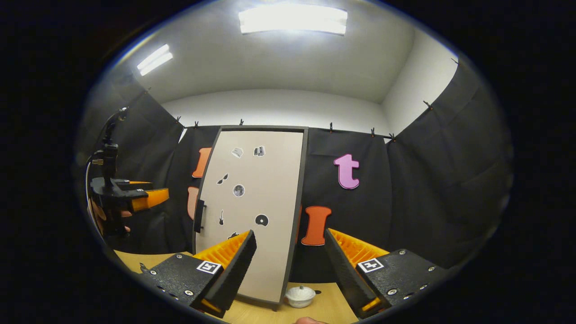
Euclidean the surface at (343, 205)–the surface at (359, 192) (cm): 17.5
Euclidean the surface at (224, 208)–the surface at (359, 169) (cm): 99.4
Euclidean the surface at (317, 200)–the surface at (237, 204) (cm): 61.6
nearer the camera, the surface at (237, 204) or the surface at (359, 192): surface at (237, 204)
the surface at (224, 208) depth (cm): 47.8
